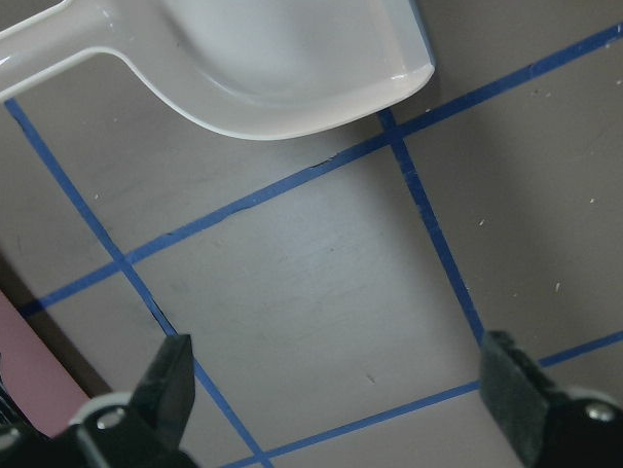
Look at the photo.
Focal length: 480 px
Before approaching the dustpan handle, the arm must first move 165 mm left and 104 mm up.
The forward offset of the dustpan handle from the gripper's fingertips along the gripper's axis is 120 mm.
